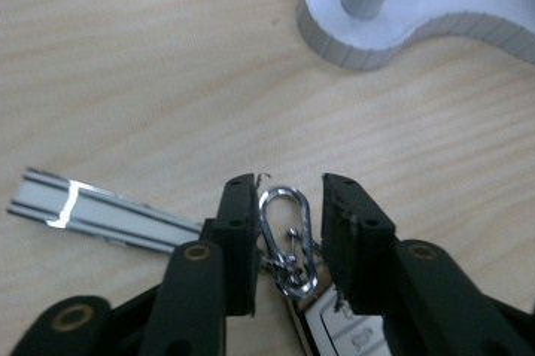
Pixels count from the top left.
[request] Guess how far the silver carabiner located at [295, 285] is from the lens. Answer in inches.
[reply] About 4.6 inches from the camera.
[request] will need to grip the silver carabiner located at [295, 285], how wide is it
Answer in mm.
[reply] About 17 millimetres, judging by the image.
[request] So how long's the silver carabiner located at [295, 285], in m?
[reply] My estimate is 0.046 metres.
